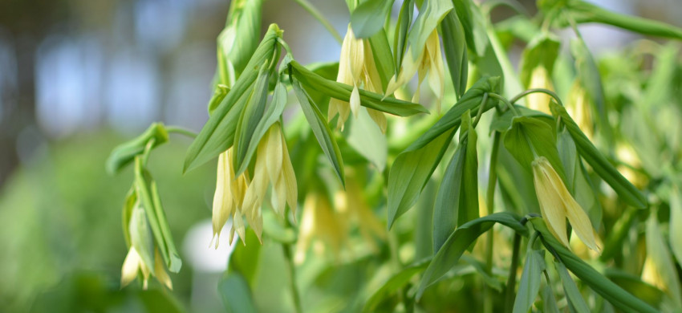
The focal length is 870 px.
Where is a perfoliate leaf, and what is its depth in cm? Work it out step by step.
Location: (347, 90)
Endpoints: (291, 71), (426, 112)
Size in the image = √((426 − 291)² + (112 − 71)²) = 141 px
Real size ≈ 5.6 cm
Distance from the camera = focal length × real size ÷ size in the image = 870 × 5.6 ÷ 141 = 34.6 cm
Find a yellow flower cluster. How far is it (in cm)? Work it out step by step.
Location: (254, 189)
Endpoints: (216, 247), (285, 141)
Size in the image = √((285 − 216)² + (247 − 141)²) = 126 px
Real size ≈ 5.1 cm
Distance from the camera = focal length × real size ÷ size in the image = 870 × 5.1 ÷ 126 = 35.2 cm
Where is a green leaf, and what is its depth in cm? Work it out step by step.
Location: (229, 107)
Endpoints: (184, 172), (278, 27)
Size in the image = √((278 − 184)² + (172 − 27)²) = 173 px
Real size ≈ 6.8 cm
Distance from the camera = focal length × real size ÷ size in the image = 870 × 6.8 ÷ 173 = 34.2 cm
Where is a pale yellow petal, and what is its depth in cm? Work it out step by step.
Location: (550, 201)
Endpoints: (536, 159), (566, 246)
Size in the image = √((566 − 536)² + (246 − 159)²) = 92 px
Real size ≈ 3.8 cm
Distance from the camera = focal length × real size ÷ size in the image = 870 × 3.8 ÷ 92 = 35.9 cm
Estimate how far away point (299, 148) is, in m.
0.515
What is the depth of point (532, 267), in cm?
34.1
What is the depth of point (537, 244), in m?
0.355
